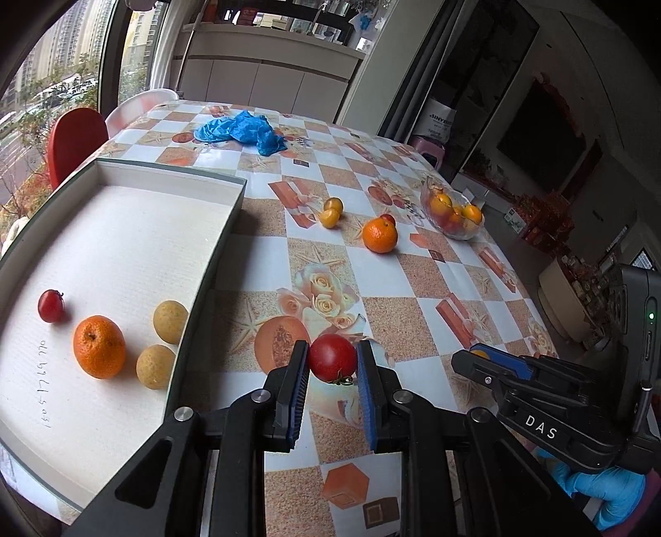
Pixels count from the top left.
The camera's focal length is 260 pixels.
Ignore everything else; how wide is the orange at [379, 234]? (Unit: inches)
Approximately 1.6 inches.
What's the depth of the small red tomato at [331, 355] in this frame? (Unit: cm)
Approximately 11.0 centimetres.
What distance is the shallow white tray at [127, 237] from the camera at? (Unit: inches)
Approximately 6.8 inches.
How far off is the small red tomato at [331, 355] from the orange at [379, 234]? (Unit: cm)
Approximately 18.1 centimetres.
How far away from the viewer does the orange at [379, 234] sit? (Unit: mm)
Approximately 263 millimetres.
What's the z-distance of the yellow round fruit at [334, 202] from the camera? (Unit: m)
Approximately 0.286 metres.
